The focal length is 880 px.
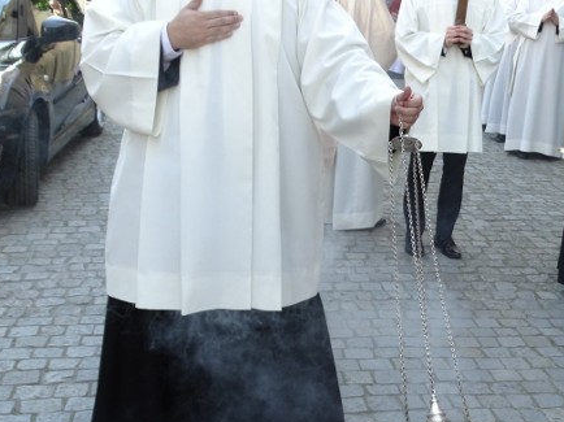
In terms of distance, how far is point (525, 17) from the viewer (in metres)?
7.67

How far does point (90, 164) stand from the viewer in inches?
331

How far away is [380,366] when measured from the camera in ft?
13.5

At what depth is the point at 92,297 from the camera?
16.4 ft

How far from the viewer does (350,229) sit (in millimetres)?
6354

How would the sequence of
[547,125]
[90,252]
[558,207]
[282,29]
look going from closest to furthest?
[282,29] < [90,252] < [558,207] < [547,125]

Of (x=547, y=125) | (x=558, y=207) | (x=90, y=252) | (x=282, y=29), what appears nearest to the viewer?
(x=282, y=29)

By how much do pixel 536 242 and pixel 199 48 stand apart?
4201 mm

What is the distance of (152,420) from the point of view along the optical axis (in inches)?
123

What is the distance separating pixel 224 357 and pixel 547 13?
563cm

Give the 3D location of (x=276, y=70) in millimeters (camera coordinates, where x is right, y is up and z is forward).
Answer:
(-16, 439, 2746)

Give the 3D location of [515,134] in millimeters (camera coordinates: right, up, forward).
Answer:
(2559, 841, 9400)

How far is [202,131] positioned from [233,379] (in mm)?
935

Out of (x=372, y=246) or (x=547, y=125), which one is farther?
(x=547, y=125)

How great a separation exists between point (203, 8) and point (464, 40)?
3.00m

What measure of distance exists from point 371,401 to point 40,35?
14.4ft

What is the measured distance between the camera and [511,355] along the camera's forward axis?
14.2 feet

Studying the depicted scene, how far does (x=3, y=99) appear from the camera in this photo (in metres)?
6.13

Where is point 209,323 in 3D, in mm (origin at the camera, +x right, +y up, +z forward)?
(-246, -392, 3109)

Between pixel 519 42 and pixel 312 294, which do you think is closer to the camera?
pixel 312 294

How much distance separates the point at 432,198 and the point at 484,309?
2.47m

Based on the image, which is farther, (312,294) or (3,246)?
(3,246)

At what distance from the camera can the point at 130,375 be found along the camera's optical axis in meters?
3.06
